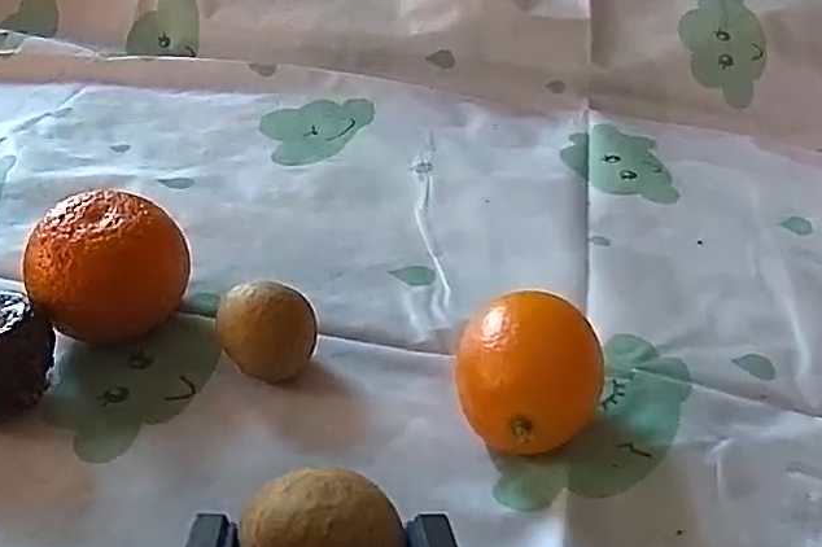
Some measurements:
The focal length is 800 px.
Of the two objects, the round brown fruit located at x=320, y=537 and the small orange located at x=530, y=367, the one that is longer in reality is the small orange.
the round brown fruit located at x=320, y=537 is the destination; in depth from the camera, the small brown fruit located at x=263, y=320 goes closer
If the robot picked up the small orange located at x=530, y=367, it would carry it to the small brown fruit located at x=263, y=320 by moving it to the left in the frame.
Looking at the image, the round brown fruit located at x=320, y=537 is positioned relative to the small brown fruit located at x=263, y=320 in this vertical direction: down.
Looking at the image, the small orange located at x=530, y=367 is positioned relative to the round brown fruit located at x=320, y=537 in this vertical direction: up.
